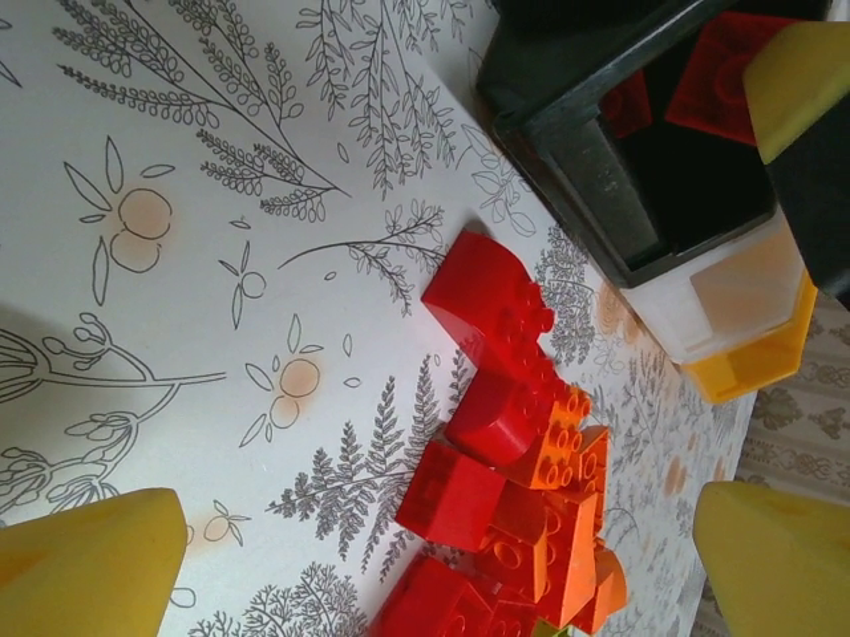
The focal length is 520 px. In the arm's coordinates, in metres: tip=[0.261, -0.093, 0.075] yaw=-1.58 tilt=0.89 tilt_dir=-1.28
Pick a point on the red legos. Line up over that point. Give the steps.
Red legos: pixel (486, 297)
Going straight down, the gripper lands at: (252, 418)
Error right in the picture: about 0.078 m
Error up in the picture: about 0.023 m
Picture right, in the arm's axes = (cos(yaw), sin(yaw)) = (cos(-1.58), sin(-1.58)) = (-0.009, -1.000)
Picture up, in the arm's axes = (-sin(yaw), cos(yaw)) = (1.000, -0.009)
Move = error right * picture right + error up * picture up = 0.078 * (-0.009, -1.000) + 0.023 * (1.000, -0.009) = (0.022, -0.078) m
New position = tip + move = (0.261, -0.093) + (0.022, -0.078) = (0.283, -0.171) m
Length of the move = sqrt(0.022^2 + (-0.078)^2) = 0.081 m
Lined up to begin with (within 0.02 m)? 0.081 >= 0.02, so no
